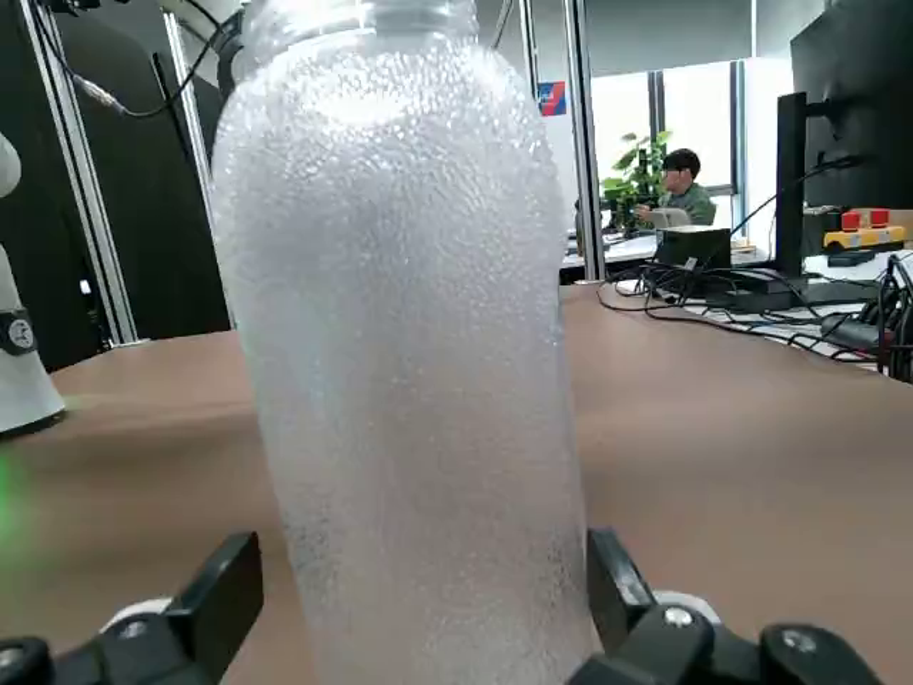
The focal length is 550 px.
Looking through the wrist camera, the vertical separation between the gripper's forward line and the bottle at column 391, row 239 is 3.2 in up.
The sideways correction needed to align the end effector with the bottle at column 391, row 239 is 0.2 in left.
